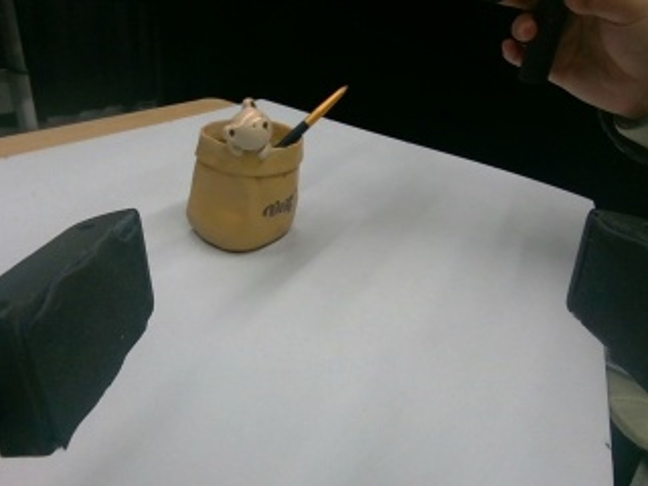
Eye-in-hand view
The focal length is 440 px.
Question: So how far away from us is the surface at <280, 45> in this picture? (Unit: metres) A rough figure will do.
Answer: Approx. 1.12 metres

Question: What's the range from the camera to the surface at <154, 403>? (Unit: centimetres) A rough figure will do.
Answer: Approx. 21 centimetres

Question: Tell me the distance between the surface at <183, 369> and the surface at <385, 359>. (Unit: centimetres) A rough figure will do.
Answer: Approx. 11 centimetres

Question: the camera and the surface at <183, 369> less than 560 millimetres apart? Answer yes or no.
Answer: Yes

